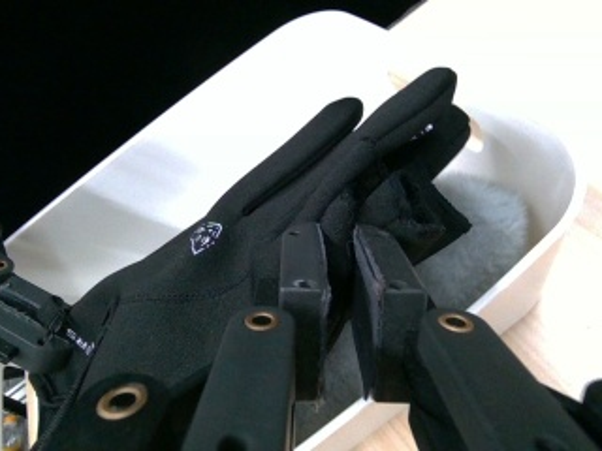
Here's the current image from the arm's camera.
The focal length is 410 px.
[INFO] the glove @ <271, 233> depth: 13.0 cm.
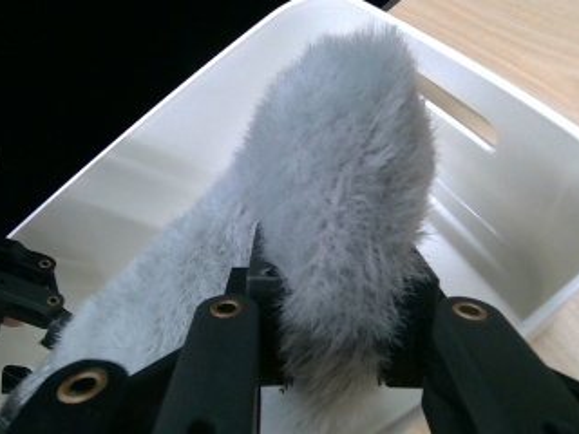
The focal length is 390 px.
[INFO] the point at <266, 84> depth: 24.1 cm.
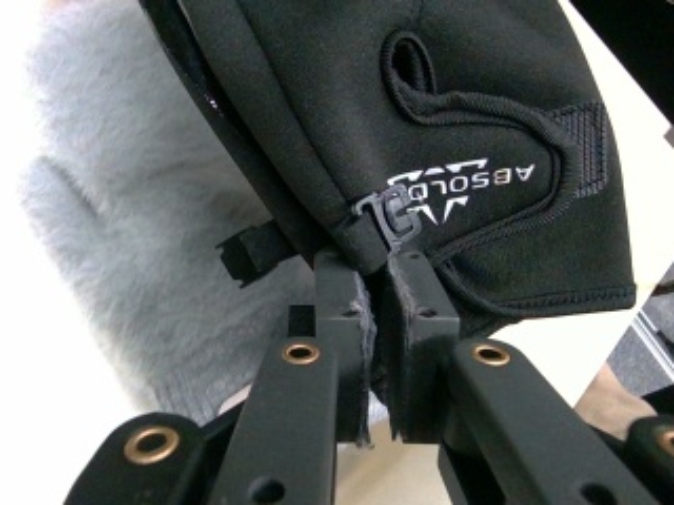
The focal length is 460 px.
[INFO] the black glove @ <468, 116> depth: 10.8 cm.
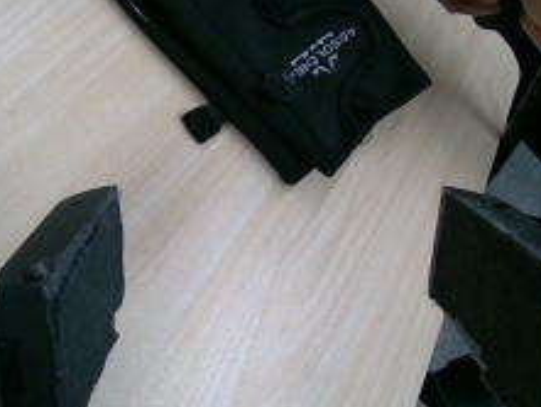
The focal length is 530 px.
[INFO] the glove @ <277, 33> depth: 23.5 cm.
